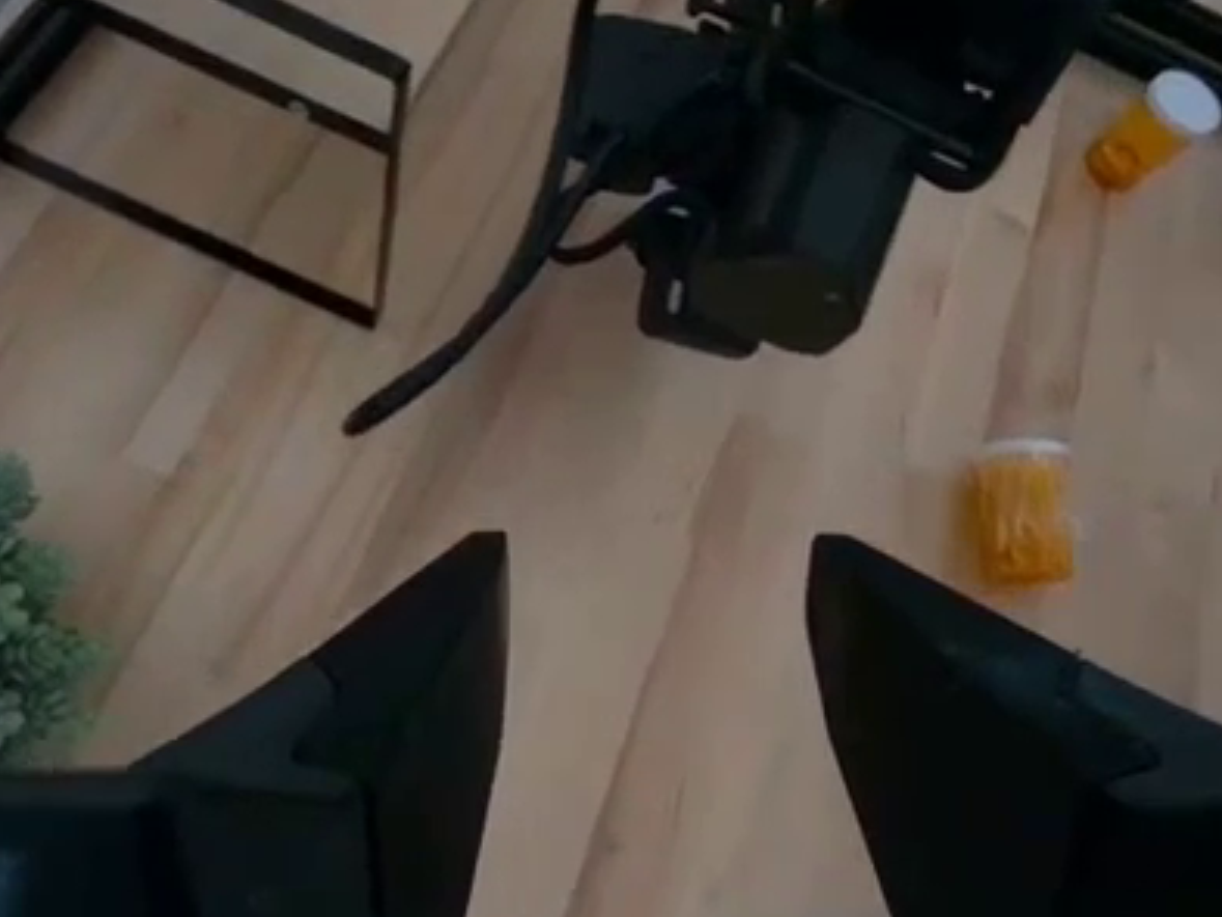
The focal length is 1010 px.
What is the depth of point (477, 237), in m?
0.525
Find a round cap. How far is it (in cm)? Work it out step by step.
Location: (1186, 107)
Edge pixels: (1158, 76), (1215, 133)
Size in pixels = sqrt((1215 - 1158)^2 + (133 - 76)^2) = 81 px
Real size: about 4.8 cm
Depth = focal length * real size / size in pixels = 1010 * 4.8 / 81 = 59.9 cm
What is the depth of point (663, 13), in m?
0.616
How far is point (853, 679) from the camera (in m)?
0.093
